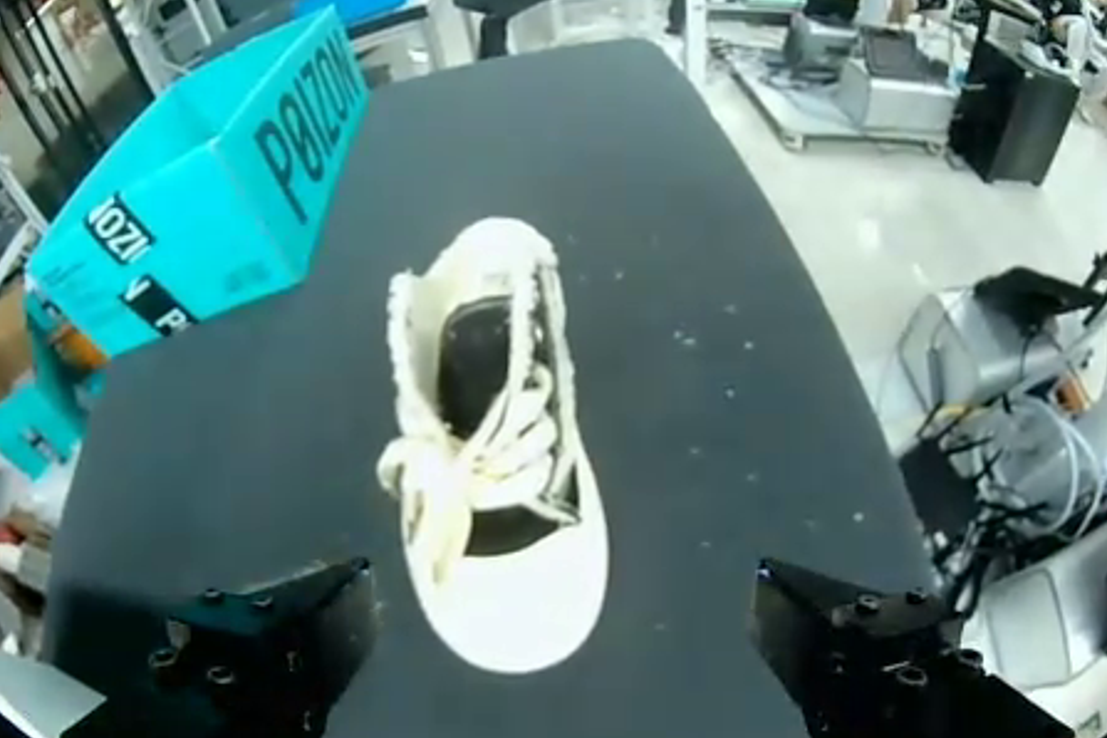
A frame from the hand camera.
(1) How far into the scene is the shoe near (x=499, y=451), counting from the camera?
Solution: 8.1 in.
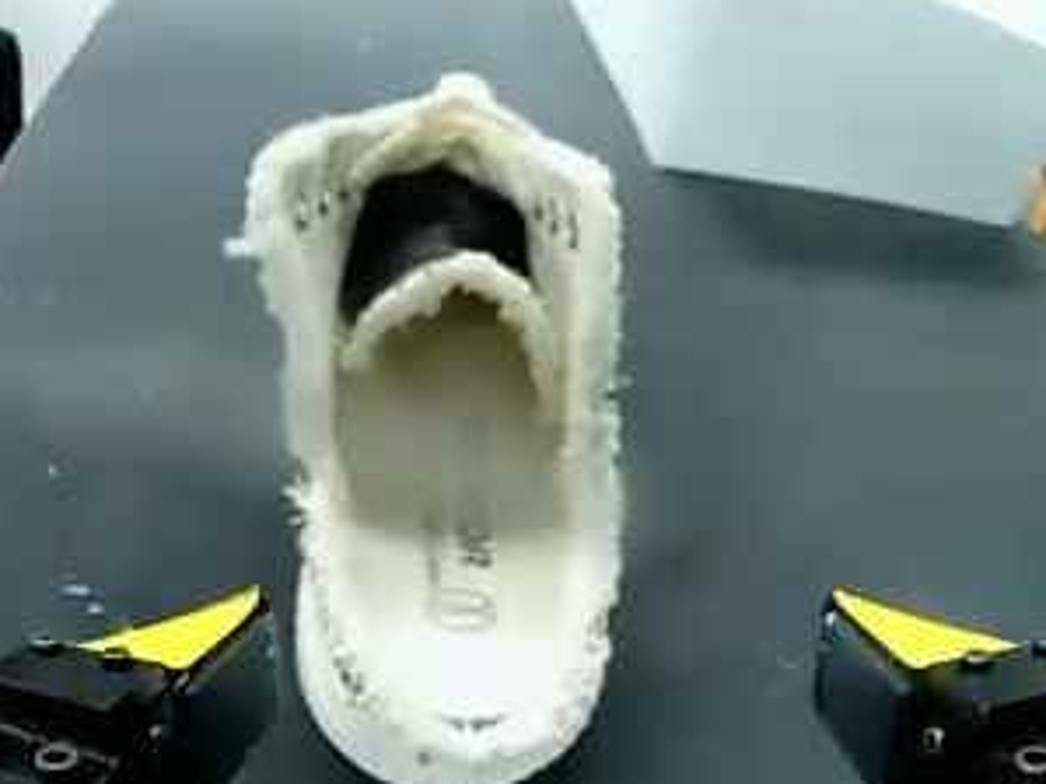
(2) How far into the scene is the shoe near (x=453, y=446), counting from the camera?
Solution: 7.6 in.
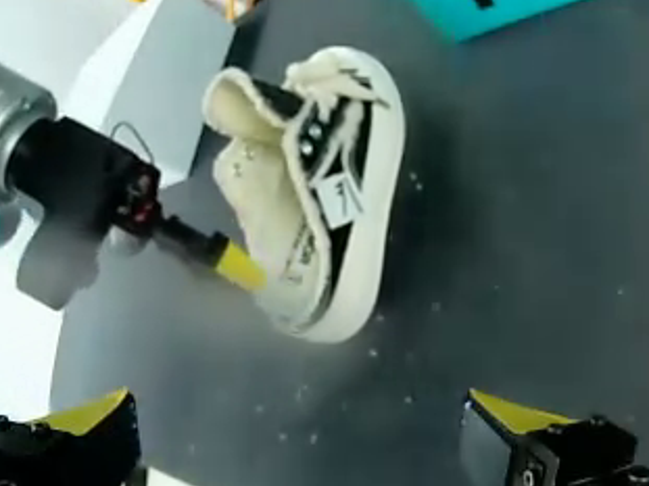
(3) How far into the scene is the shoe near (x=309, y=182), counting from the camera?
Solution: 11.5 in.
